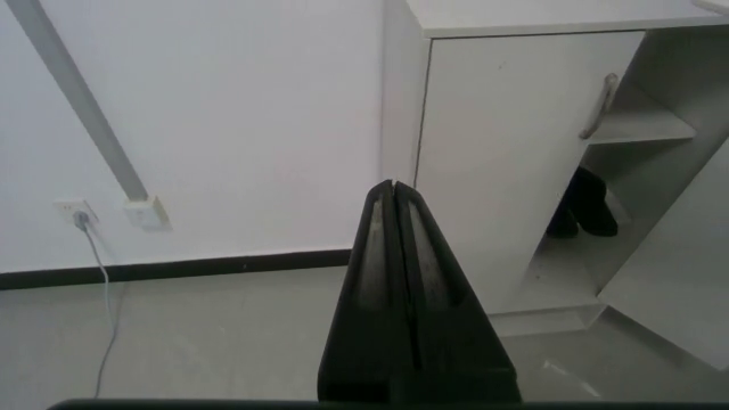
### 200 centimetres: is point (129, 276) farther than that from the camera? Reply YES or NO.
NO

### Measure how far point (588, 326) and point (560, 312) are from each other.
7.4 centimetres

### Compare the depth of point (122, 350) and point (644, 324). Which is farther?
point (122, 350)

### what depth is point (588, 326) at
96.6 centimetres

